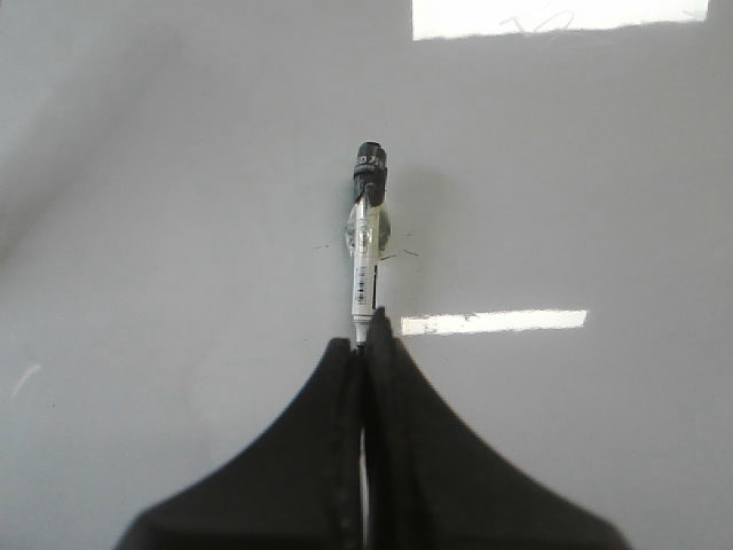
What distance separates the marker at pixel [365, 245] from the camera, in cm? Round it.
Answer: 35 centimeters
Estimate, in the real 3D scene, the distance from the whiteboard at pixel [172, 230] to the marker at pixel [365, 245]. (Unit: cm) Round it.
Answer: 13 centimeters
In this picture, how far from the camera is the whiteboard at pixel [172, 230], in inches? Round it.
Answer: 15 inches
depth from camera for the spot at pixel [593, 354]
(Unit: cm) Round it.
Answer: 36 centimeters
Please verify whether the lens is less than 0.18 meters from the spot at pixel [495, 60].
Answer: Nope
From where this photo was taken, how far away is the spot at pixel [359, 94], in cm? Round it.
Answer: 40 centimeters
